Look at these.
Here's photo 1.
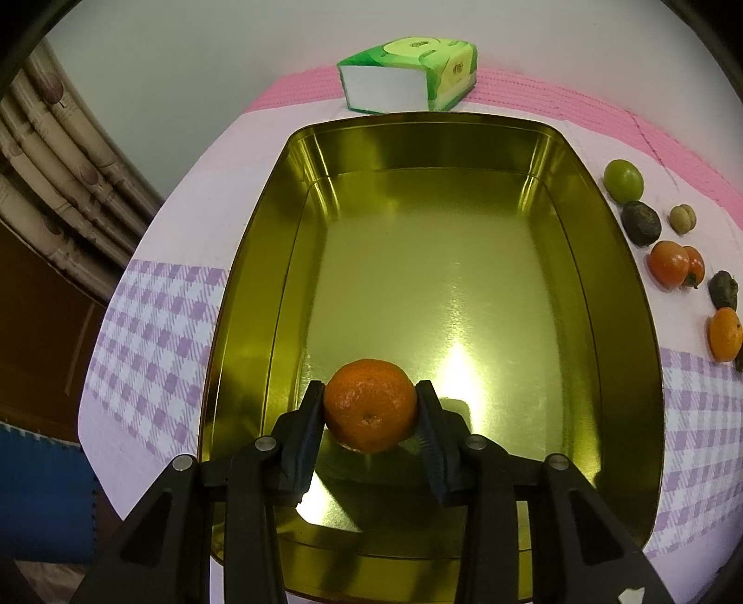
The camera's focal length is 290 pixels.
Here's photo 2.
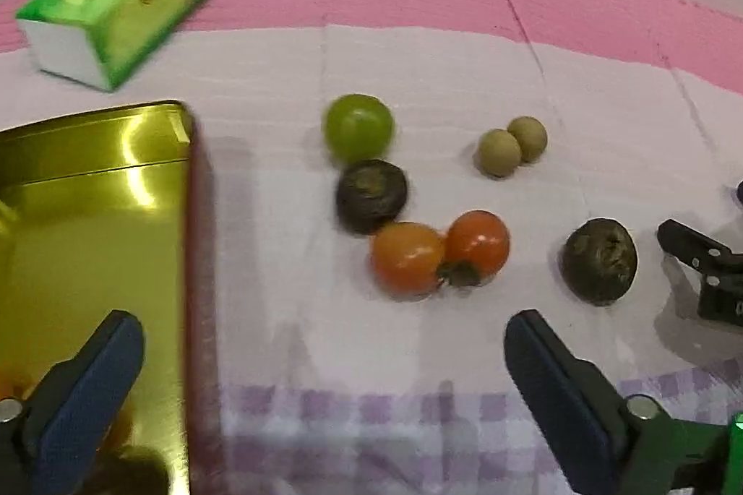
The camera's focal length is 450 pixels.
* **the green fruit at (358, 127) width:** 1.5in.
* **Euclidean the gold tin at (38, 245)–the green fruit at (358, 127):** 7.4in.
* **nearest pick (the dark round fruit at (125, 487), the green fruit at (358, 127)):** The dark round fruit.
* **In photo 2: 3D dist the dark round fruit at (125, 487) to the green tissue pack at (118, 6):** 10.9in.
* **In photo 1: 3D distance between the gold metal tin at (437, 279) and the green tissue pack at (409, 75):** 7.2in.
